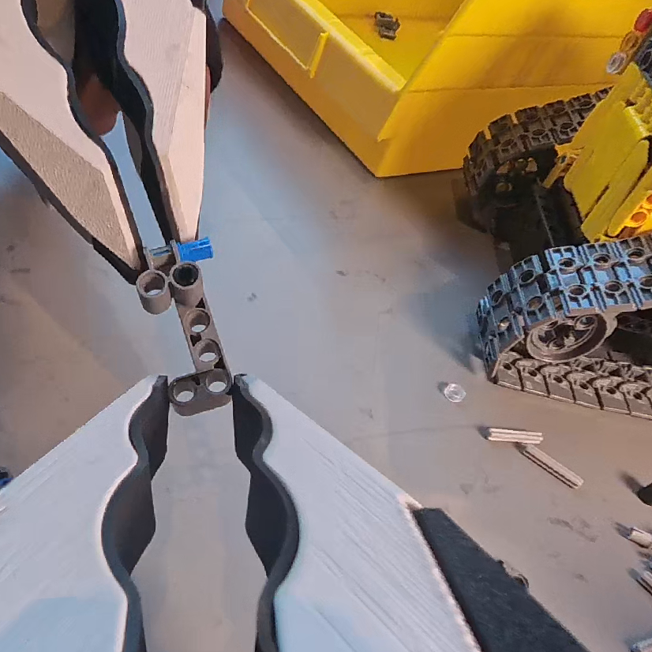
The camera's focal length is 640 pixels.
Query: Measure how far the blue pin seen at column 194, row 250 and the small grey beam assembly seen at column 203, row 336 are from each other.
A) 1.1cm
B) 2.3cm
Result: B)
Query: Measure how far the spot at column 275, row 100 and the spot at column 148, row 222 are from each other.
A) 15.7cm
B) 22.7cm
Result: A)
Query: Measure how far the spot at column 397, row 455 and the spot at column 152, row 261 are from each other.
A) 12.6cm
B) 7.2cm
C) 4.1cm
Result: A)
